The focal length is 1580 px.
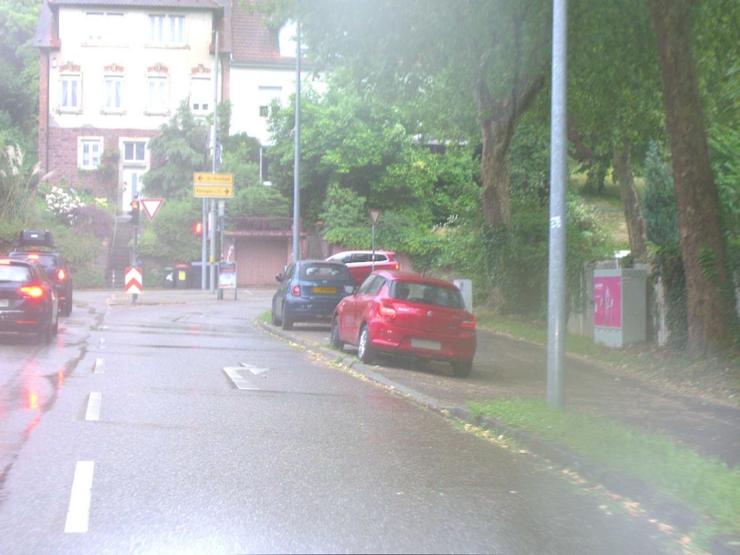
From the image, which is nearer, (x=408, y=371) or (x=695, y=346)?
(x=408, y=371)

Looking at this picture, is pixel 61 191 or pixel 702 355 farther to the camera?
pixel 61 191

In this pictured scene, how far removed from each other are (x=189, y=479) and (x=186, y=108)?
223ft

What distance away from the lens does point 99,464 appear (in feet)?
37.7

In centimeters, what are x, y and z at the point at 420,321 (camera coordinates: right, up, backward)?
(76, -65, -2383)

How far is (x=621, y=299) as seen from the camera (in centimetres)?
3267

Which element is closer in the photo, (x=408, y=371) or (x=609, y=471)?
(x=609, y=471)

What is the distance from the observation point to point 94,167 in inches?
3039

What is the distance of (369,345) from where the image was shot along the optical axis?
24321 millimetres

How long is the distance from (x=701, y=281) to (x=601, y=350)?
5.84 meters

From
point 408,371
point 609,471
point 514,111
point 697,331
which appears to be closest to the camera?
point 609,471

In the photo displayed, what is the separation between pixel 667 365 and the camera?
27.2 metres

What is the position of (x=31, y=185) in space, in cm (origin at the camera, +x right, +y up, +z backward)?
(-1530, 414, -7148)

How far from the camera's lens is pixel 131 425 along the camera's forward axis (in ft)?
46.8

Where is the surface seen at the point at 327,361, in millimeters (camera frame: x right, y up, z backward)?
(-671, -1312, -24763)

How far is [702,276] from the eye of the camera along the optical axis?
2509cm

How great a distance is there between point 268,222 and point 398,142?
6.91 metres

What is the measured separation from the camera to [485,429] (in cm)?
1516

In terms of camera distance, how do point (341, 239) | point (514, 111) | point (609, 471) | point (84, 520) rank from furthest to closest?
point (341, 239) → point (514, 111) → point (609, 471) → point (84, 520)

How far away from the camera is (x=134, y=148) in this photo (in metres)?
77.4

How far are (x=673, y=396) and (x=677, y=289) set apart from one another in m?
8.06

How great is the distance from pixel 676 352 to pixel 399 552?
75.2 ft

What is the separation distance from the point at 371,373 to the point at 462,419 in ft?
20.9
